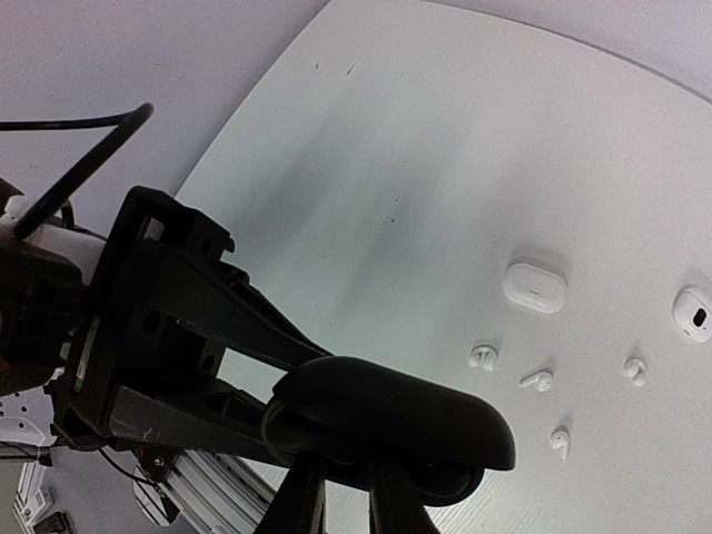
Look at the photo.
Now find how far the table at (423,167) is from the surface at (543,422). Report lengths in cm.
30.7
Of the surface at (537,167) and the surface at (565,455), which one is farther from the camera?
surface at (537,167)
The table at (423,167) is less than 30 cm from camera, true? (Y/N)
N.
farther from camera: the surface at (159,149) or the surface at (543,422)?
surface at (159,149)
Next: depth of the surface at (577,203) minus depth of the surface at (304,435). Report lengths in cm.
26.7
distance camera the surface at (245,250)
Report lengths in cm.
48.2
I'd like to know the distance between the surface at (565,455) and the surface at (577,203). Report lengths in cm.
26.1
What's the straight distance from the surface at (304,435) over to the surface at (245,250) (cm)?
41.3
